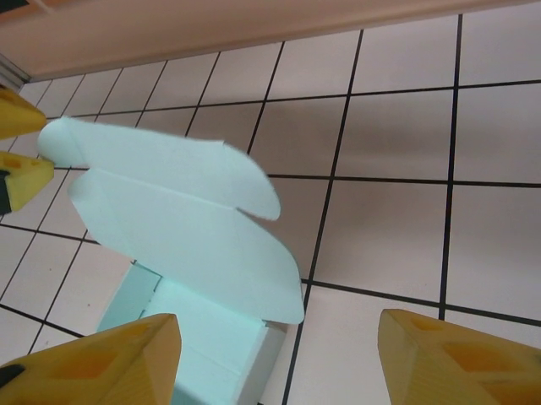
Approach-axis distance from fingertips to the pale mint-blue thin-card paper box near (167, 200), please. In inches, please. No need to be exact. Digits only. 5
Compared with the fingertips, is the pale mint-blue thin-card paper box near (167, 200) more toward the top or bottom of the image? top
